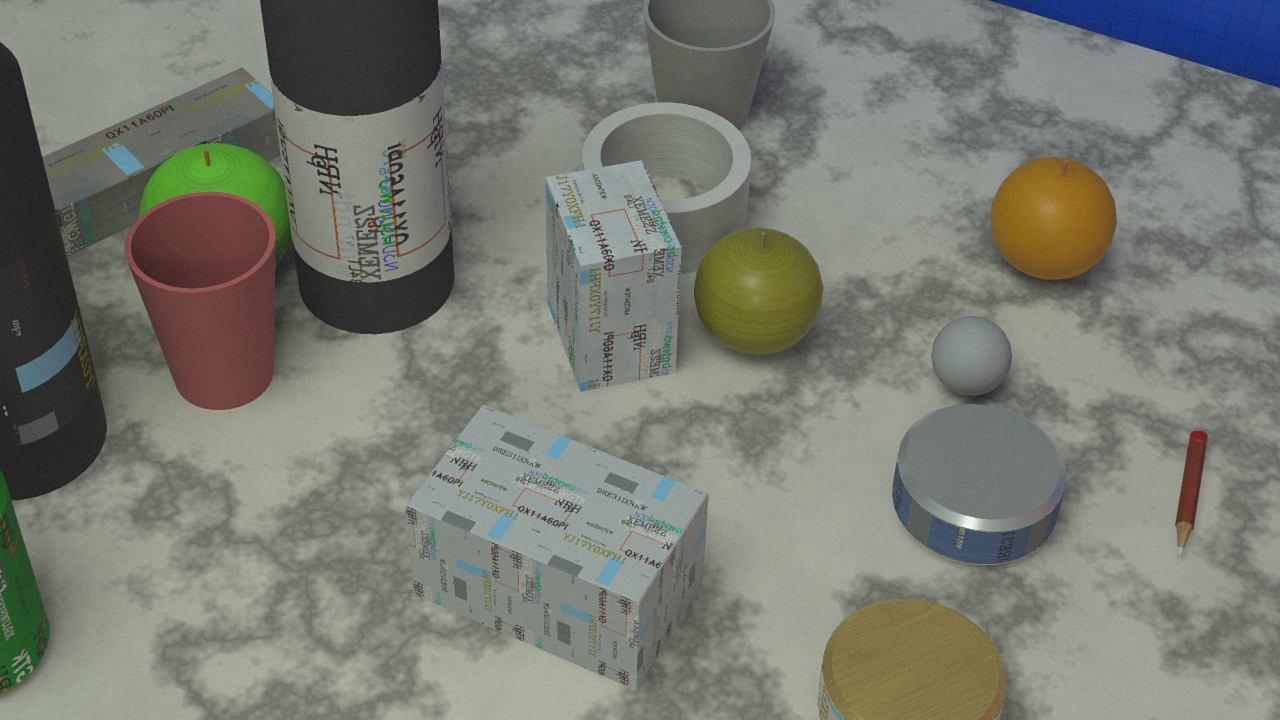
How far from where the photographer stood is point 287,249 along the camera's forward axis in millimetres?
1154

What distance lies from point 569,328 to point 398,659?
0.214 meters

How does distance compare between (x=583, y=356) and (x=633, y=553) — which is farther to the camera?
(x=583, y=356)

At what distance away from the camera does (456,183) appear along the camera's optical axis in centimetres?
123.2

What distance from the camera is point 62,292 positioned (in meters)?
0.998

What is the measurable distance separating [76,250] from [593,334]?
1.038 ft

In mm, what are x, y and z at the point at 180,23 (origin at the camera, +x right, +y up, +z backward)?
(-297, 217, -1334)

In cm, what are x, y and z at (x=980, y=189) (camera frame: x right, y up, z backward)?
(20.4, 10.2, -123.8)

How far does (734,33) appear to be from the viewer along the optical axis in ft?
4.166

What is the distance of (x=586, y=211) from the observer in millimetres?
1075

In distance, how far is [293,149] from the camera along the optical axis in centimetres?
106.4

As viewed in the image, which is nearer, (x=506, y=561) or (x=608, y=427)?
(x=506, y=561)

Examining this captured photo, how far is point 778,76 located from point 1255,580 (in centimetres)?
45.5

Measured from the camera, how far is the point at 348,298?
44.28 inches

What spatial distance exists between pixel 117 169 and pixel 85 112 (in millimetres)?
109

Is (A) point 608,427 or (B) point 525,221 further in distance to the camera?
(B) point 525,221

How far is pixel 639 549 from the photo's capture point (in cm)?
95.3
